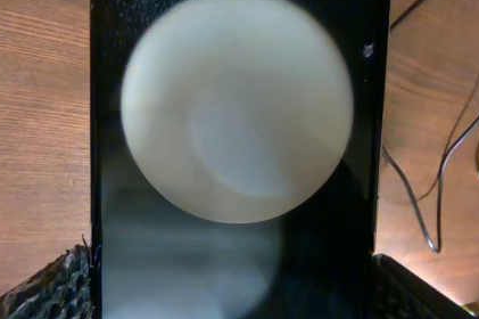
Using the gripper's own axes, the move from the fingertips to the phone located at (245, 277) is 0.3 cm to the right, 0.3 cm down and 0.2 cm forward.
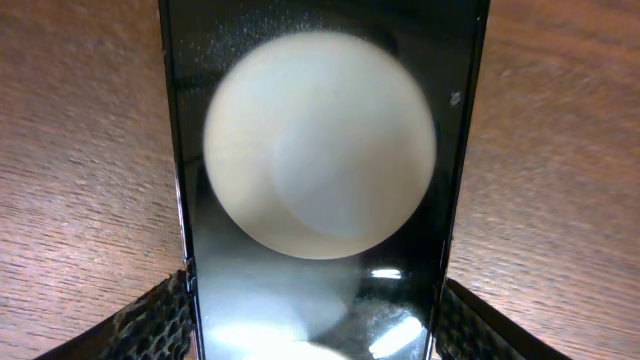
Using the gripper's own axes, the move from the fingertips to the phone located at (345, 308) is 0.9 cm to the right, 0.9 cm down and 0.3 cm forward.
